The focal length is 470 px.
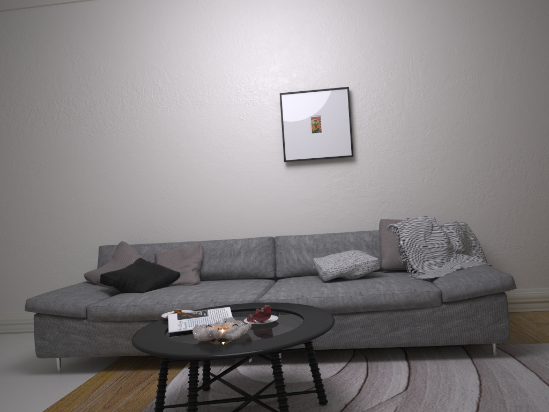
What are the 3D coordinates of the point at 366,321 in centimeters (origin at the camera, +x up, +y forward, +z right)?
(-68, 282, 43)

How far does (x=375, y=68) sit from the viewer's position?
12.9 feet

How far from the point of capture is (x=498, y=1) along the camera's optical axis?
382cm

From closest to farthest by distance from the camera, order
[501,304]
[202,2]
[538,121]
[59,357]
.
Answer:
[501,304]
[59,357]
[538,121]
[202,2]

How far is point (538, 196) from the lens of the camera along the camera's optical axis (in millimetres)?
3806

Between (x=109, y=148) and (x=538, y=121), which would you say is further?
(x=109, y=148)

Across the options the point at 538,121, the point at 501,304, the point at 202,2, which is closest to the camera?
the point at 501,304

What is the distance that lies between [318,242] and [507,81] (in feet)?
6.55

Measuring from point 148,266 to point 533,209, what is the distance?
3.03 metres

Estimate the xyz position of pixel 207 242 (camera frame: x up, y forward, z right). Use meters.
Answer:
(-0.29, 3.80, -0.69)

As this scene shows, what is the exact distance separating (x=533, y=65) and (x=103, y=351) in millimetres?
3812

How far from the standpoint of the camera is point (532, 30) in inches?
149

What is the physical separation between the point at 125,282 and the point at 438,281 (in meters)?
2.10

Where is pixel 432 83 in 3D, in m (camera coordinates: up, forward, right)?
(1.01, 3.88, 1.13)

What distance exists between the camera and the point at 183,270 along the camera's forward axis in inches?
140

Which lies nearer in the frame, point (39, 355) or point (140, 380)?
point (140, 380)

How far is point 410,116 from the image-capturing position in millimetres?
3905

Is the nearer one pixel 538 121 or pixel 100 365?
pixel 100 365

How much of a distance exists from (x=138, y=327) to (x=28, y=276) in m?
1.95

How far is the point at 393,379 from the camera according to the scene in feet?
8.43

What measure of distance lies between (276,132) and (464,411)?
8.59ft

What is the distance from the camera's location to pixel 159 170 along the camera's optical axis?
4155mm

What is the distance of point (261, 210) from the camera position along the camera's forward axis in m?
4.06
